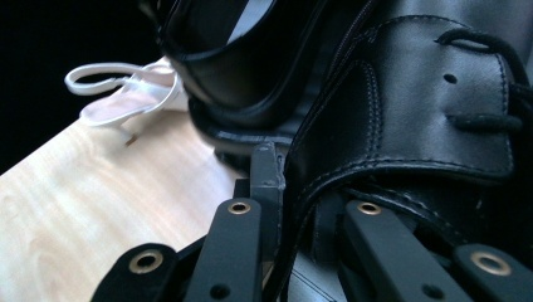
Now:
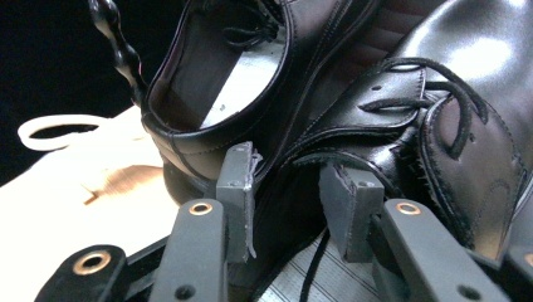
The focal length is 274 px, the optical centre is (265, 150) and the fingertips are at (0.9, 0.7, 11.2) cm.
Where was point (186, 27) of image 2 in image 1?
out of view
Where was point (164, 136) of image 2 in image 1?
[180, 61]
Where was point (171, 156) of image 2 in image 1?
[189, 82]
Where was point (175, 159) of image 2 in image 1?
[192, 84]
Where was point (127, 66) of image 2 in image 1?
[147, 2]
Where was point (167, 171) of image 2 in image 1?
[191, 108]
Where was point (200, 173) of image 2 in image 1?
[213, 95]
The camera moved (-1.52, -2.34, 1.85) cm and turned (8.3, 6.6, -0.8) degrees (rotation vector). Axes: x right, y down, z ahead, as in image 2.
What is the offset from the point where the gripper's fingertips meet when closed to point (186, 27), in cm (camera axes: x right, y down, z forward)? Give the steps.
In image 1: out of view, so can't triangulate
Depth by eye ≈ 17.7 cm
Right of the camera = (x − centre x) × depth ÷ focal length = (186 − 265) × 17.7 ÷ 274 = -5.1 cm
Down from the camera = (y − centre y) × depth ÷ focal length = (27 − 150) × 17.7 ÷ 274 = -7.9 cm
From the fingertips = (right, down, depth) − fingertips = (-5.1, -7.9, 17.7) − (0.9, 0.7, 11.2) = (-6.0, -8.6, 6.5) cm
Between the fingers? no
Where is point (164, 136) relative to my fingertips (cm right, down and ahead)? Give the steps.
In image 1: (180, 61)
Lens distortion: small
Corrected for the turn = (180, 61) rotated by (-8.3, -6.6, 0.8) degrees = (149, 99)
Disparity in y = 99 − 136 = -37 px
Pixels from centre = 99 − 150 = -51 px
Depth = (focal length × move down − pixels from centre × move ahead) ÷ disparity = (274 × (-2.34) − (-51) × 1.85) ÷ (-37) = (-641.16 − (-94.35)) ÷ (-37) = -546.81 ÷ (-37) = 14.8 cm
Right of the camera = (x − centre x) × depth ÷ focal length = (164 − 265) × 14.8 ÷ 274 = -5.5 cm
Down from the camera = (y − centre y) × depth ÷ focal length = (136 − 150) × 14.8 ÷ 274 = -0.8 cm
From the fingertips = (right, down, depth) − fingertips = (-5.5, -0.8, 14.8) − (0.9, 0.7, 11.2) = (-6.4, -1.5, 3.6) cm
Between the fingers? no
